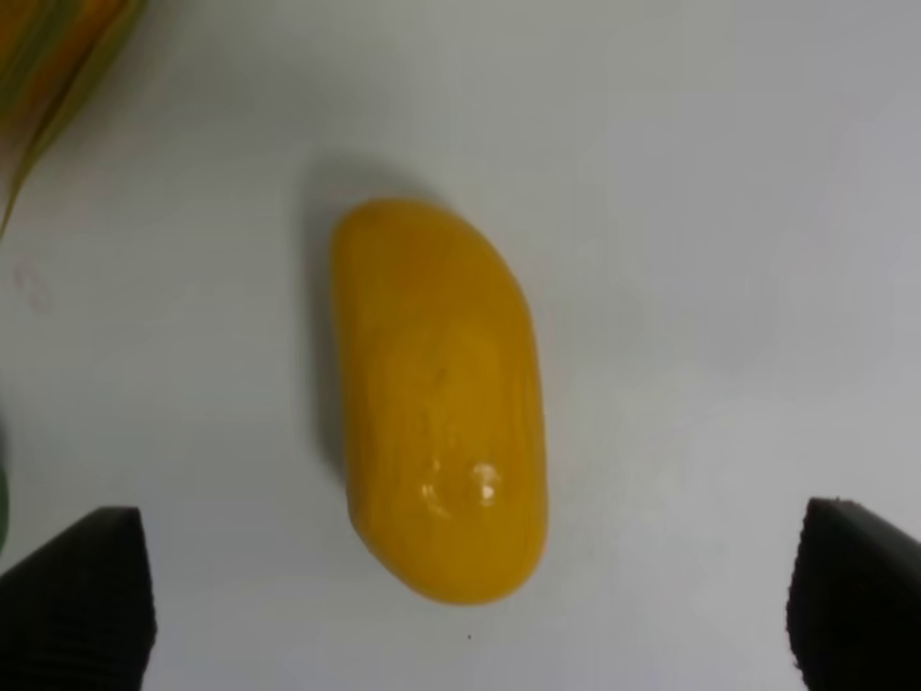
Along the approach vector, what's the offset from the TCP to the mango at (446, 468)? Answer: 4 inches
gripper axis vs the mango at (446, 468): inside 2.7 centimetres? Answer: No
